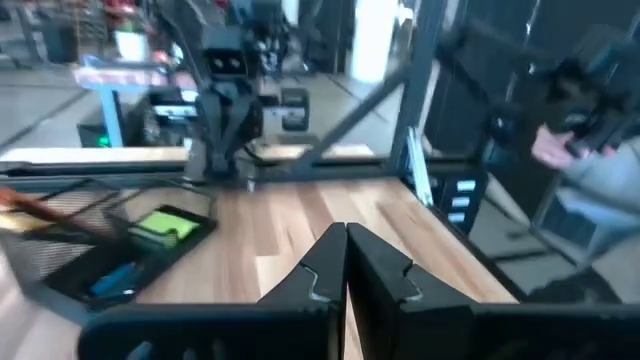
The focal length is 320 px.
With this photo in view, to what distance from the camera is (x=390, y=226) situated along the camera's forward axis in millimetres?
536

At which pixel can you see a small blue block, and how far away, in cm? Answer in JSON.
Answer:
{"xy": [114, 282], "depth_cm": 35.6}

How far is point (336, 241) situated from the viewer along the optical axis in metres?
0.087

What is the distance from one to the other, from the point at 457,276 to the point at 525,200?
2.311m

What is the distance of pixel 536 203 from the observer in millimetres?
2243

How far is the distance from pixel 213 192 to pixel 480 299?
1.476 feet

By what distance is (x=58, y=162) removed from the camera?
1.897 feet

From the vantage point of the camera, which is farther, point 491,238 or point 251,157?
point 491,238

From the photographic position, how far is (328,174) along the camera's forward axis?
657 millimetres

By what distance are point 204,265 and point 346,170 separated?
0.350m

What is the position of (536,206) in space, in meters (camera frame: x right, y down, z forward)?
(1.495, 0.164, 2.240)

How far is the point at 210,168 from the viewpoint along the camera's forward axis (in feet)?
1.954

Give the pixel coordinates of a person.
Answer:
(608, 173)

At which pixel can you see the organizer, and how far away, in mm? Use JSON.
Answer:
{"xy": [119, 249], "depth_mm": 379}

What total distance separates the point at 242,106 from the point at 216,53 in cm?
7.0

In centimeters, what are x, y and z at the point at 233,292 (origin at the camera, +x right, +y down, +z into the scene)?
(-10.5, 13.0, 38.3)

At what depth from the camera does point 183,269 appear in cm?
40.8

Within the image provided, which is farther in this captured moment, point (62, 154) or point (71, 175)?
point (62, 154)

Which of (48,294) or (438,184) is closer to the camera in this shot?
(48,294)

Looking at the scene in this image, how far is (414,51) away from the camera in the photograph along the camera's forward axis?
0.571 m
